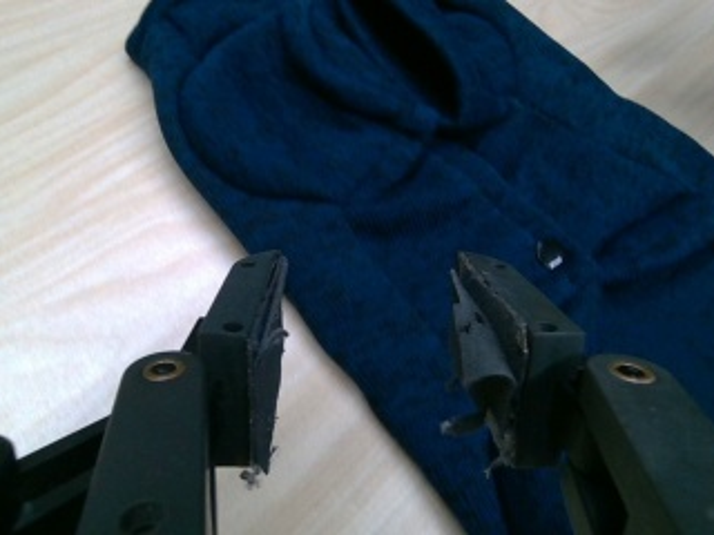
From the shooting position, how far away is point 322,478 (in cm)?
14.5

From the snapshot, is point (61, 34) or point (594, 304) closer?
point (594, 304)

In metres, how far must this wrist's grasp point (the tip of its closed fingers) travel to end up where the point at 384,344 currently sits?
0.05

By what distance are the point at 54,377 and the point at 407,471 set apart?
0.11 meters

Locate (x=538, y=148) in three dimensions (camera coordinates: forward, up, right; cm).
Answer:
(22.6, 5.5, 8.3)

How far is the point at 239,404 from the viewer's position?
0.235ft

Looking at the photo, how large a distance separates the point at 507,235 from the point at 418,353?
0.208ft

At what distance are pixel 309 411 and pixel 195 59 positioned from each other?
0.472 ft

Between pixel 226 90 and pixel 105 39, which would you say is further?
pixel 105 39

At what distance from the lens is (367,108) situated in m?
0.19

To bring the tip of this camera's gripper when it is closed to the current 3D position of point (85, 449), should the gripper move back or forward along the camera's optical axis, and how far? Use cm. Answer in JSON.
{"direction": "back", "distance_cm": 5.1}

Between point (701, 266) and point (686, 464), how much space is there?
19.3 cm

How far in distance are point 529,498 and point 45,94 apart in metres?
0.24

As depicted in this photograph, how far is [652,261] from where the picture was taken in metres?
0.19

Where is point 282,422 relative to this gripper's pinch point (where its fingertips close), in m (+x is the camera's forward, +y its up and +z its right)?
(0.037, -0.041, -0.026)

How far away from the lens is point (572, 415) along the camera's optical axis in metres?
0.08

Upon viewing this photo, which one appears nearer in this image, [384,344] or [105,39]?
[384,344]

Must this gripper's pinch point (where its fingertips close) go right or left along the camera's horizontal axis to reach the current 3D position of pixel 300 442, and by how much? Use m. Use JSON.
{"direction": "left", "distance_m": 0.020}

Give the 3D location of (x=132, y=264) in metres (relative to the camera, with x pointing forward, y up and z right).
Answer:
(0.167, 0.001, -0.080)

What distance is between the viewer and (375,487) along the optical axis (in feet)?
0.48

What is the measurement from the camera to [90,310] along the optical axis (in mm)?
156

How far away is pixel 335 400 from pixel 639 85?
0.838 ft

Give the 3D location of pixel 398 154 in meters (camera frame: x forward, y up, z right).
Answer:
(0.190, 0.044, 0.016)

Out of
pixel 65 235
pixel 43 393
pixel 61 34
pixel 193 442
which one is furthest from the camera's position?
pixel 61 34

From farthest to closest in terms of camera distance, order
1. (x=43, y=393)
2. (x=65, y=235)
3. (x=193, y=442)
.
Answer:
(x=65, y=235)
(x=43, y=393)
(x=193, y=442)

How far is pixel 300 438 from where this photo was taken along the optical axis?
0.492ft

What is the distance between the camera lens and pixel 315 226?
0.565 ft
